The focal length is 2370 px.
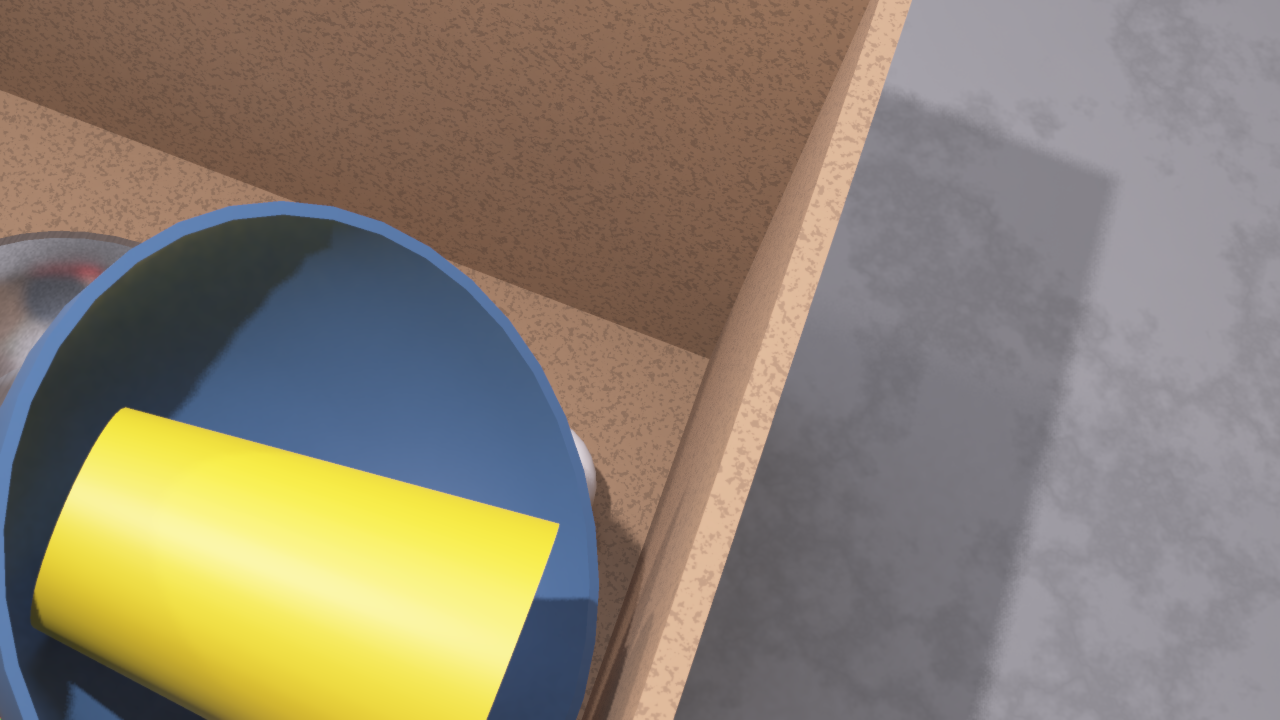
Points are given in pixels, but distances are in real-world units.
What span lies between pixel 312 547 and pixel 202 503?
0.080 ft

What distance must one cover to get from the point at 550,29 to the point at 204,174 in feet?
0.520

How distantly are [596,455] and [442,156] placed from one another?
0.102m

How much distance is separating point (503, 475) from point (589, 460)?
0.380 ft

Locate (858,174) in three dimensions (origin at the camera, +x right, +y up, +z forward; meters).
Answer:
(0.073, 0.062, 0.794)

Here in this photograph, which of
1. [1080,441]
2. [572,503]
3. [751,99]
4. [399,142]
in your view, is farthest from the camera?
[1080,441]

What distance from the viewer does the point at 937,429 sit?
751mm

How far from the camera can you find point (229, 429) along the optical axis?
55.5cm

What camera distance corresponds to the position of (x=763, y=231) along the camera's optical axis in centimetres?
67.9

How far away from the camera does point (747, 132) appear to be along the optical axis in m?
0.644

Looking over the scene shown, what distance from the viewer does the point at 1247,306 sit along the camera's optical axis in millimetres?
798

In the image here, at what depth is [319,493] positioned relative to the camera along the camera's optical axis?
487mm

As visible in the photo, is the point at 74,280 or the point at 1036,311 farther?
the point at 1036,311

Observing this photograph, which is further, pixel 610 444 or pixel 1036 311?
pixel 1036 311

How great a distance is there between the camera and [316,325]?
0.554 m

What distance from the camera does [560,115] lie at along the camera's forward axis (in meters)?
0.664

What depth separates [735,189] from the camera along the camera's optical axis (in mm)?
667

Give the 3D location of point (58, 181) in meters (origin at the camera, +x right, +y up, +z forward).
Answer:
(-0.179, 0.055, 0.730)

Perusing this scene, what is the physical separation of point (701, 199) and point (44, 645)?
24.4cm

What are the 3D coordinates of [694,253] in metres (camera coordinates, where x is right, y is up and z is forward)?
(0.016, 0.031, 0.699)

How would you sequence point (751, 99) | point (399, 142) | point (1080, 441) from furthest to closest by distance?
point (1080, 441) → point (399, 142) → point (751, 99)

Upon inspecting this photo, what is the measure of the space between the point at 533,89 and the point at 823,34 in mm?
95
